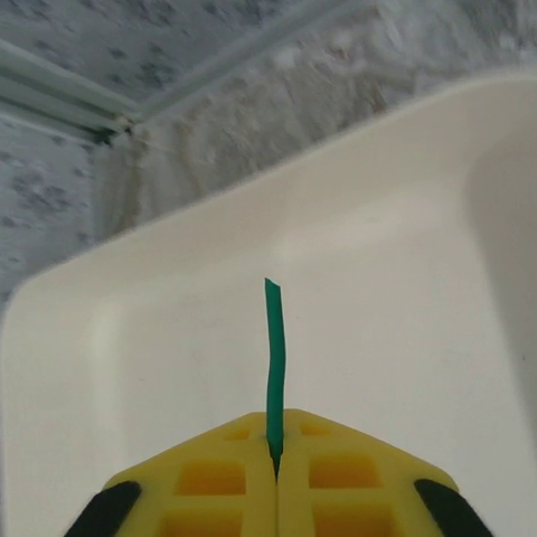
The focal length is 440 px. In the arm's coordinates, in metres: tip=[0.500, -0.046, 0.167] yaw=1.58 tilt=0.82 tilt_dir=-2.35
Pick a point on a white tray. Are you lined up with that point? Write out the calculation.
White tray: pixel (443, 246)
Spot straight below the gripper: (457, 366)
Gap right in the picture: about -0.002 m
Gap up in the picture: about 0.056 m
Picture right, in the arm's axes = (cos(yaw), sin(yaw)) = (cos(1.58), sin(1.58)) = (-0.009, 1.000)
Picture up, in the arm's axes = (-sin(yaw), cos(yaw)) = (-1.000, -0.009)
Move = gap right * picture right + gap up * picture up = -0.002 * (-0.009, 1.000) + 0.056 * (-1.000, -0.009) = (-0.056, -0.003) m
Goal = tip + move = (0.500, -0.046) + (-0.056, -0.003) = (0.444, -0.049) m
Distance to move = sqrt((-0.056)^2 + (-0.003)^2) = 0.056 m
Lined up (within 0.02 m)? 0.056 >= 0.02, so no
